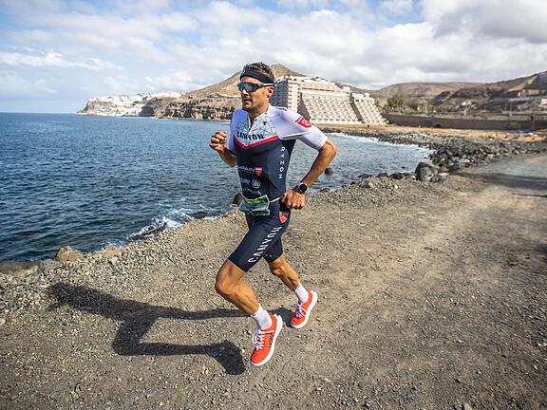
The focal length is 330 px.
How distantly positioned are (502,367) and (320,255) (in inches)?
158

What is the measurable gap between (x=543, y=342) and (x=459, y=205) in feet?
27.4

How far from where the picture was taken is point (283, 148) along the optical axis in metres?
3.90

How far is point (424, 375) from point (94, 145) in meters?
67.1

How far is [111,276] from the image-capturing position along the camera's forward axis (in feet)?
21.5

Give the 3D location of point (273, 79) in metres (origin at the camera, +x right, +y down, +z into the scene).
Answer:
(0.00, -1.50, 3.97)

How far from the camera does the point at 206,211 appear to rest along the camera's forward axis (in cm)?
1867

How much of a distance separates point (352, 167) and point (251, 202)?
33.1 meters

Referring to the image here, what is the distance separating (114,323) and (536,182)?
64.1 ft

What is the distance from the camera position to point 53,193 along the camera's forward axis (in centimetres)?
2434

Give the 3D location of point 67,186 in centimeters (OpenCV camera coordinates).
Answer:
(-1604, -145, 2638)

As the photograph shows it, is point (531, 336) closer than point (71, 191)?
Yes

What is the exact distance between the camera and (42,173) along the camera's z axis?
1276 inches

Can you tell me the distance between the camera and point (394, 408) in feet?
11.3

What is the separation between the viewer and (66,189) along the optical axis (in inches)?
999

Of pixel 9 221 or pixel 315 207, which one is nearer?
pixel 315 207

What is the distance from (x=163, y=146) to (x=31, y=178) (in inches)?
1237

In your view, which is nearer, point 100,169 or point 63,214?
point 63,214

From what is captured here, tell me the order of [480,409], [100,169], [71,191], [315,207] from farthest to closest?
[100,169] → [71,191] → [315,207] → [480,409]

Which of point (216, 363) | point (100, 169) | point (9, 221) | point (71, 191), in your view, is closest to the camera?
point (216, 363)

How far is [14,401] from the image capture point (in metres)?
3.65

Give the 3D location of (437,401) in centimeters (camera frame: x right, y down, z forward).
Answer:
(173, 208, 348)

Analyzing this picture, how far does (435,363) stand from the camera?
402cm
